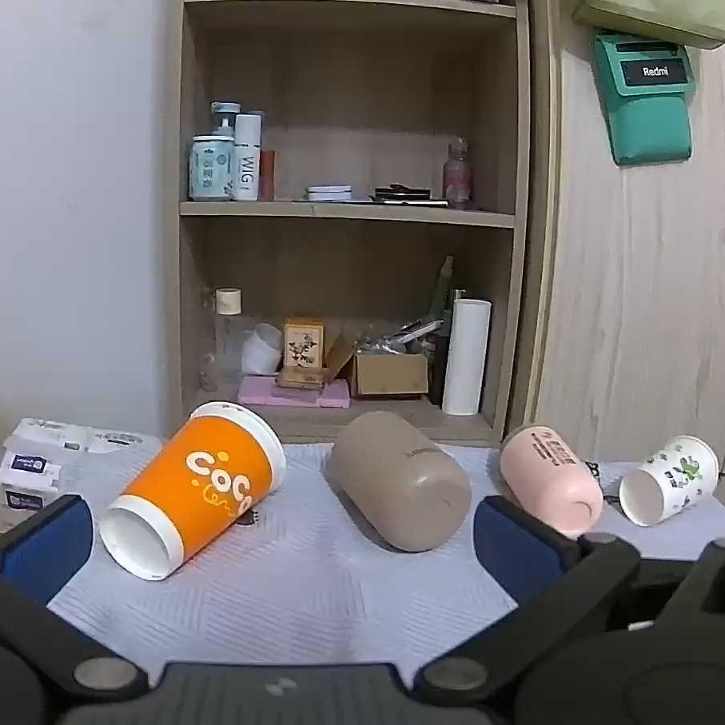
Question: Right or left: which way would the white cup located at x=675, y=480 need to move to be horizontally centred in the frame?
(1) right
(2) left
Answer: (2) left

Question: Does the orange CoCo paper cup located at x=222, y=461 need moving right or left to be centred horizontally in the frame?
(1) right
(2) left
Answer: (1) right

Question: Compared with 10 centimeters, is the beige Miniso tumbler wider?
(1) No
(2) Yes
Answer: (1) No

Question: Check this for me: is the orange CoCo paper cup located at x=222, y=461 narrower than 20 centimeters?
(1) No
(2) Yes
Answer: (2) Yes

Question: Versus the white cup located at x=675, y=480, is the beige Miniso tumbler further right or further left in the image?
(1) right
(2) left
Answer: (2) left

